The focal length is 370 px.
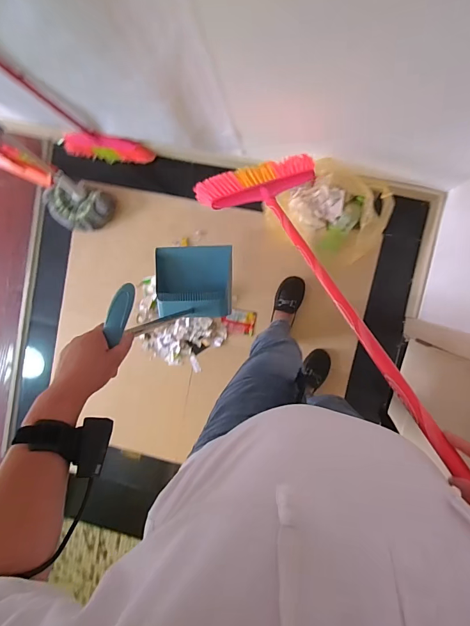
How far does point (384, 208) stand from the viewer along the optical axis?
1219 mm

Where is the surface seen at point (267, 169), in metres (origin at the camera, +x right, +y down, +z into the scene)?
(0.085, -0.375, 0.968)

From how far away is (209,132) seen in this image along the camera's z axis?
1.100 meters

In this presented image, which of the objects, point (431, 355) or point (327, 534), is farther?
point (431, 355)

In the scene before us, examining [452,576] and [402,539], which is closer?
[452,576]

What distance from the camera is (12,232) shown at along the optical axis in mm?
1584

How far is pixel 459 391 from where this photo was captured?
3.161 ft

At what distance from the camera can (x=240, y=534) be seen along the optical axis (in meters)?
0.197

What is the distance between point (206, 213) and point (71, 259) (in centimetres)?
58.0

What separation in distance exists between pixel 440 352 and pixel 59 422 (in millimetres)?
1016

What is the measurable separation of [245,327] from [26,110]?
1.124 meters

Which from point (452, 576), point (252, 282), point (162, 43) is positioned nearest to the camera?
point (452, 576)

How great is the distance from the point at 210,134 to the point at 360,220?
544mm

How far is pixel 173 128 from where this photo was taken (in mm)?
1124

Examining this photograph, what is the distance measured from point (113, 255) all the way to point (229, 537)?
4.640 ft

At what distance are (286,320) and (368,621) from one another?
3.628ft

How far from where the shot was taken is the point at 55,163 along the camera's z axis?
151.3cm

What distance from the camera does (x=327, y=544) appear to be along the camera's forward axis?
0.683 ft

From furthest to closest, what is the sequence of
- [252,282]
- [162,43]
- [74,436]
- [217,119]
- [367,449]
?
[252,282] > [217,119] > [162,43] > [74,436] > [367,449]

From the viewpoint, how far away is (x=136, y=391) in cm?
147.0

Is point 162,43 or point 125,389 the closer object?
point 162,43

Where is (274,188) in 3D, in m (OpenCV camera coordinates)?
(0.097, -0.304, 0.905)

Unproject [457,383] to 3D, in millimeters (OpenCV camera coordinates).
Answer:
(594, 190, 969)
